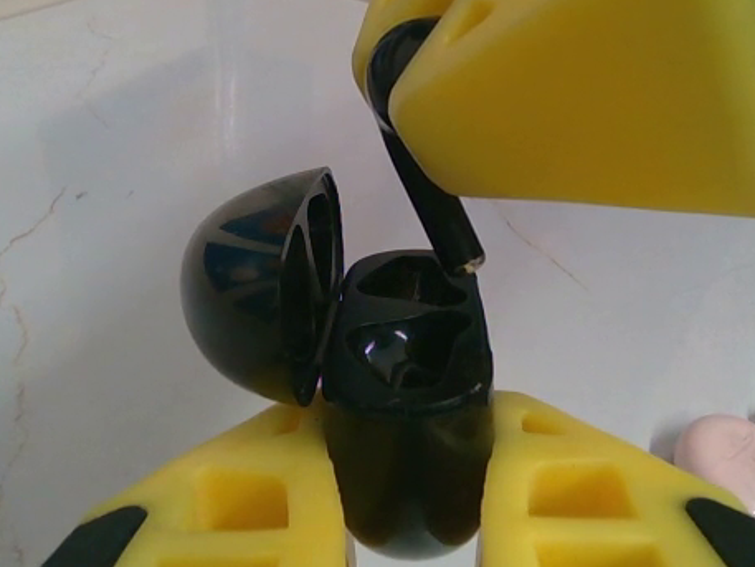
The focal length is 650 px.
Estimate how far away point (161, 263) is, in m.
0.31
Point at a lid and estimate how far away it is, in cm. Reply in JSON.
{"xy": [263, 260], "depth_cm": 7.7}
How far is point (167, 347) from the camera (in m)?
0.27
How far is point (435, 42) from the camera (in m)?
0.07
